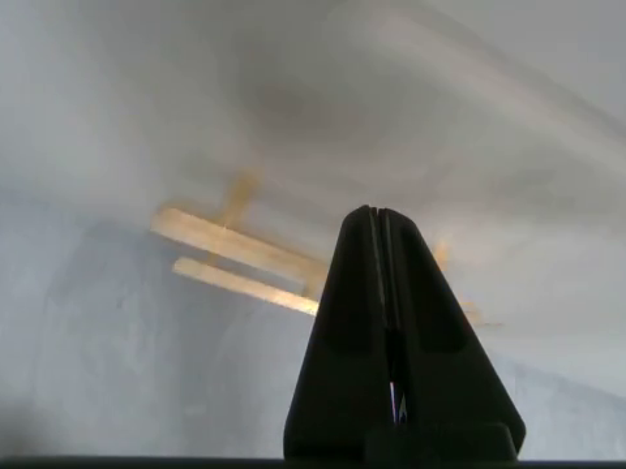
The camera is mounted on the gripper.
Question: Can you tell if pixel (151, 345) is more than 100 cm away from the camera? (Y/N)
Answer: N.

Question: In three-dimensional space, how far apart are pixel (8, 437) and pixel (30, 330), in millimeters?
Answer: 128 mm.

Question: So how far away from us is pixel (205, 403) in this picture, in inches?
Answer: 20.5 in.

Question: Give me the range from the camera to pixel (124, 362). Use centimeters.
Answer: 49.1 cm.

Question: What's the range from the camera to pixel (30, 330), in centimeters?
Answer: 48.1 cm.

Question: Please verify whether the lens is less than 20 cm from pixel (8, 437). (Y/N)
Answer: N.

